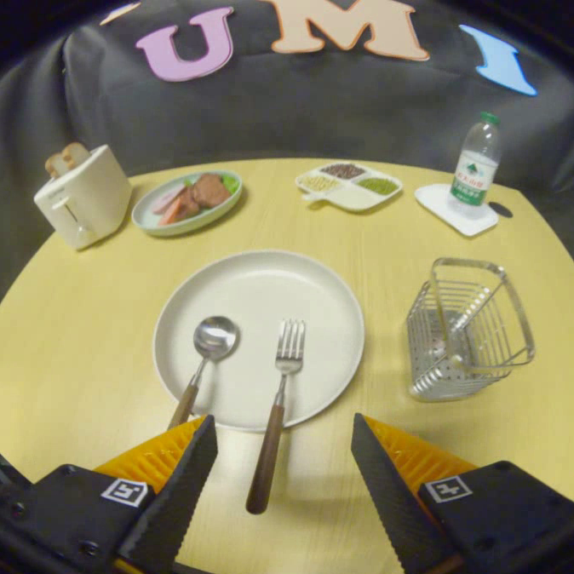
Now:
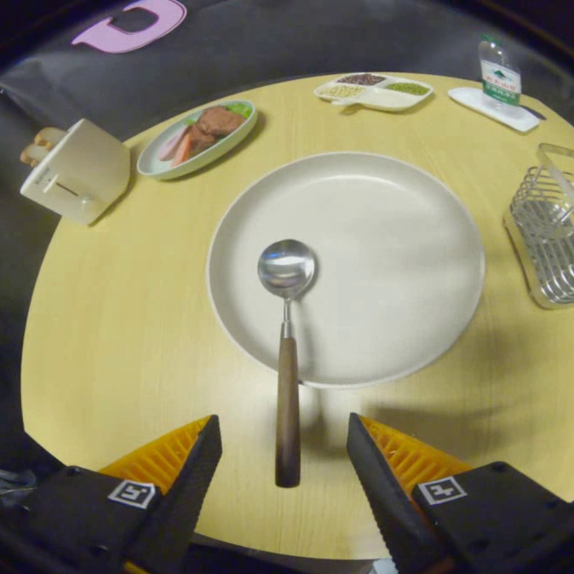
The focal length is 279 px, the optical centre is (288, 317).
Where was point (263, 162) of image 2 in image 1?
[230, 243]
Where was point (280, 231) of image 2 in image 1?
[220, 308]
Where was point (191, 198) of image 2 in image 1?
[164, 258]
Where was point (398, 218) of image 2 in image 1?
[311, 314]
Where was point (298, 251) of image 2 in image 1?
[227, 328]
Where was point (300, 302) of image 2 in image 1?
[216, 364]
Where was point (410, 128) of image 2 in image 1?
[360, 231]
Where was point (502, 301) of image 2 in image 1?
[380, 390]
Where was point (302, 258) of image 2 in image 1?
[228, 334]
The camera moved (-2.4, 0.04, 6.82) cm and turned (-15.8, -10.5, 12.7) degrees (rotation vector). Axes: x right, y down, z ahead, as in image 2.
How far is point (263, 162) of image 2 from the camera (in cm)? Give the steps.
In image 1: (230, 243)
Lens distortion: too large to triangulate
Estimated depth ~ 28.1 cm
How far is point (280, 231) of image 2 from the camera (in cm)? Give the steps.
In image 1: (220, 308)
Lens distortion: too large to triangulate
Estimated depth ~ 22.9 cm
